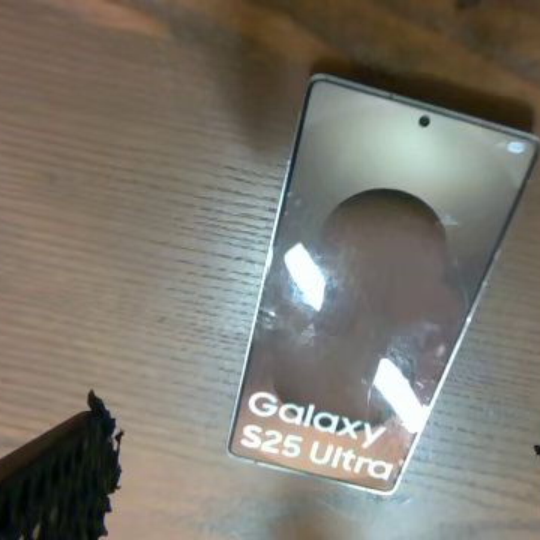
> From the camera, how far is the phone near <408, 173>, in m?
0.157m from the camera.
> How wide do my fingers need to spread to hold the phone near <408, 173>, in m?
Looks like 0.076m.
